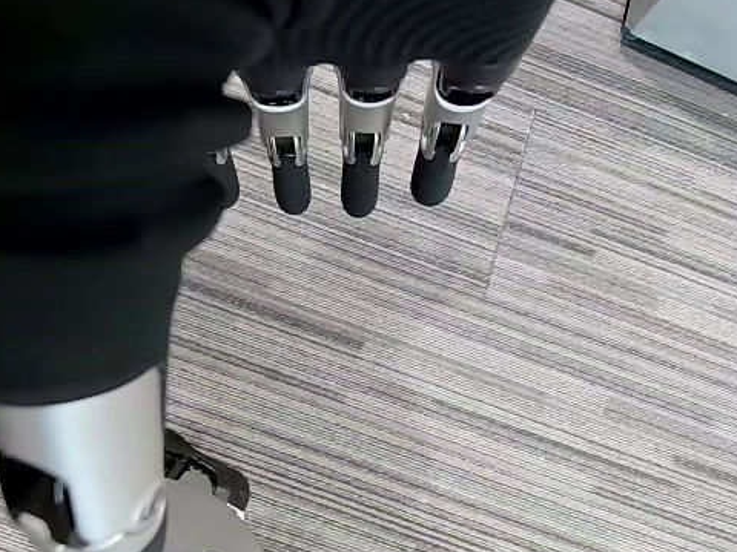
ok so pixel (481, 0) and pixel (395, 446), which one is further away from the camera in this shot Pixel (395, 446)
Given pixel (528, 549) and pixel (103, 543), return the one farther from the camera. Pixel (528, 549)
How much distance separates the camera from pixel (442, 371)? 57.0 cm
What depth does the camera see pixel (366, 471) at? 51.6 cm
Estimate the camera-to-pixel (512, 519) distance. 53.2 cm
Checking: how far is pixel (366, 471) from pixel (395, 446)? 4.3 cm
